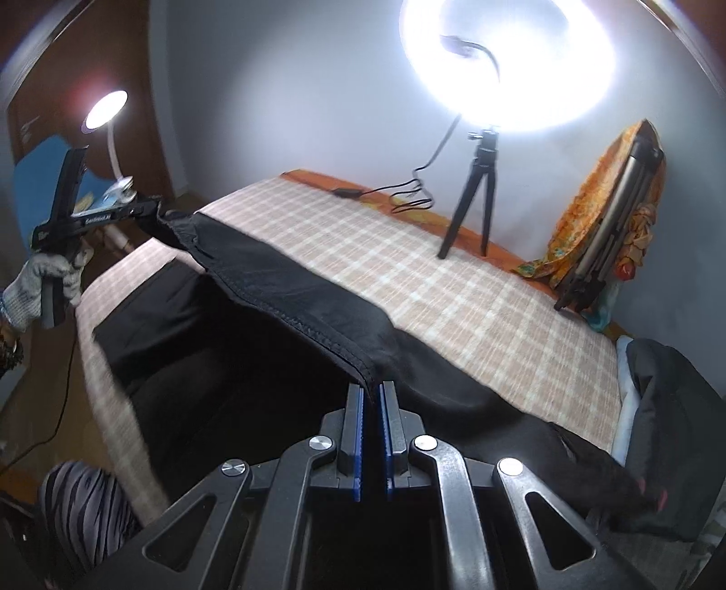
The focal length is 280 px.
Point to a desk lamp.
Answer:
(106, 109)

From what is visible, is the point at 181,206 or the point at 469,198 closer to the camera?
the point at 469,198

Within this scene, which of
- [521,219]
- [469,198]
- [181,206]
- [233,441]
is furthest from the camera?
[181,206]

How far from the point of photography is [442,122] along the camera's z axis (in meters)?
0.384

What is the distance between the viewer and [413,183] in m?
0.505

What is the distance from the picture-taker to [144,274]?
387mm

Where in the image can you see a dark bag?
(667,409)

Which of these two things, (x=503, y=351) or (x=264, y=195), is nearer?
(x=503, y=351)

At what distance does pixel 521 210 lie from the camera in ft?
1.323

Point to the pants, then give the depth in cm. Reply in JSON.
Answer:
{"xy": [281, 308], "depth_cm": 16.6}

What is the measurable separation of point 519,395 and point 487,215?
0.893ft

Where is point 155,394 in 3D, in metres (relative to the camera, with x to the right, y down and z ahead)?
(-0.237, 0.089, 0.239)

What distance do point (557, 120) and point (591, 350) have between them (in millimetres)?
347

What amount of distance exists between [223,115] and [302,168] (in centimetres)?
48.6

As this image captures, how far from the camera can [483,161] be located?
32.1cm

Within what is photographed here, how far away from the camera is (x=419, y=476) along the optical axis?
7.0 cm

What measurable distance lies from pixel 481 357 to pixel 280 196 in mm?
506

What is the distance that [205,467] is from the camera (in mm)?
200

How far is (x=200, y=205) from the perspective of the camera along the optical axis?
126.7 centimetres

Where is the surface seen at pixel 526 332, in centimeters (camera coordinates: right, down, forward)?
(21.5, 2.4, 33.5)
